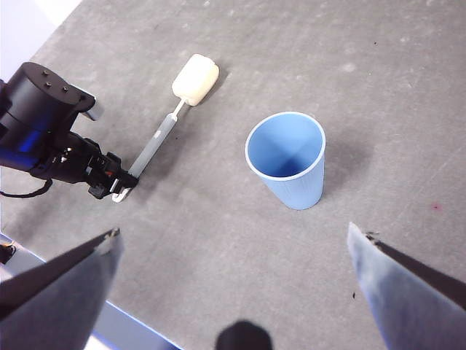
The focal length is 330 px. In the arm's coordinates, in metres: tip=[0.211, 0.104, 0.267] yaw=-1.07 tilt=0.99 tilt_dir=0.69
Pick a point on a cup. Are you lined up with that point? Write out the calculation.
Cup: pixel (285, 145)
Going straight down, the gripper lands at: (304, 335)
Gap right in the picture: about 0.005 m (measured parallel to the ground, though from here the point appears left of the landing spot)
Gap up in the picture: about 0.194 m
Picture right, in the arm's axes = (cos(yaw), sin(yaw)) = (cos(-1.07), sin(-1.07)) = (0.480, -0.877)
Picture up, in the arm's axes = (-sin(yaw), cos(yaw)) = (0.877, 0.480)
Move = gap right * picture right + gap up * picture up = 0.005 * (0.480, -0.877) + 0.194 * (0.877, 0.480) = (0.173, 0.089) m
Goal = tip + move = (0.211, 0.104) + (0.173, 0.089) = (0.384, 0.193) m
Distance to move = sqrt(0.173^2 + 0.089^2) = 0.195 m
Lined up (within 0.02 m)? 0.195 >= 0.02, so no
